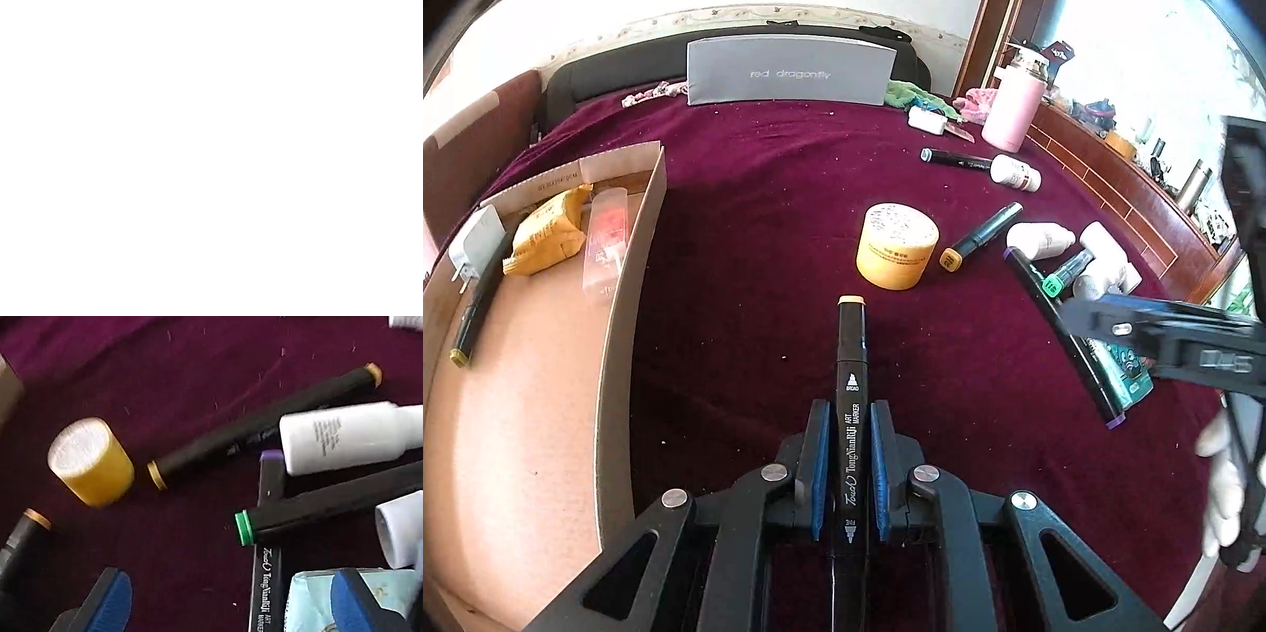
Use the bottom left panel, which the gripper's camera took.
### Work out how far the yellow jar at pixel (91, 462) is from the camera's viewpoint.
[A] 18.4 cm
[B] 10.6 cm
A

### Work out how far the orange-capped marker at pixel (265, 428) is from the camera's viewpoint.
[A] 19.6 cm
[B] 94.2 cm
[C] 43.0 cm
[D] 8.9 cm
A

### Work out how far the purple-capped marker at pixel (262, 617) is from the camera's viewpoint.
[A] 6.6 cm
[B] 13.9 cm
B

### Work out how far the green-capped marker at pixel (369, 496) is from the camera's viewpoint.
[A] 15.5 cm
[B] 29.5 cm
A

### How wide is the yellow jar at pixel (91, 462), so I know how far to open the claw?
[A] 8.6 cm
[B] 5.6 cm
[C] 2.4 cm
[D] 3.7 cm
D

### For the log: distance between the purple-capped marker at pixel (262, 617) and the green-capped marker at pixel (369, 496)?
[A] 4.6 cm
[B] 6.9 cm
B

